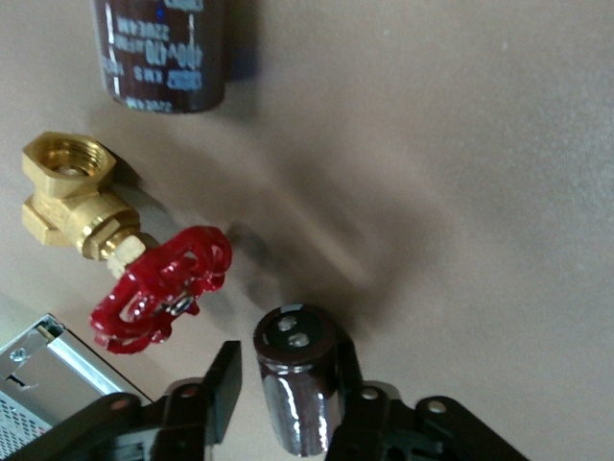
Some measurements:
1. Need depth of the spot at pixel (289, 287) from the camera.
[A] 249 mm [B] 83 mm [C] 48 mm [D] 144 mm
[D]
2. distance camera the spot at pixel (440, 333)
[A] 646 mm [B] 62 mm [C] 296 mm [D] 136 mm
[D]
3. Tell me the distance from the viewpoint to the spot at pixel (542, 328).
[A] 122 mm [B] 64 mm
[A]
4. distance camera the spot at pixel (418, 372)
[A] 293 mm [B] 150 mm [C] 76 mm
[B]
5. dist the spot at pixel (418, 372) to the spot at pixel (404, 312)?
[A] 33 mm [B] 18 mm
[A]
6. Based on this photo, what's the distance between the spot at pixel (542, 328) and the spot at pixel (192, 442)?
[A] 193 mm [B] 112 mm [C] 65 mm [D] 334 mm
[B]
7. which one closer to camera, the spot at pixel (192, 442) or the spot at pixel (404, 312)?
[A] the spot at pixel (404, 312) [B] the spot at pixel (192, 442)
[B]
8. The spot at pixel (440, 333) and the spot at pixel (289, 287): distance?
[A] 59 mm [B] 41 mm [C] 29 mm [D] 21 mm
[A]
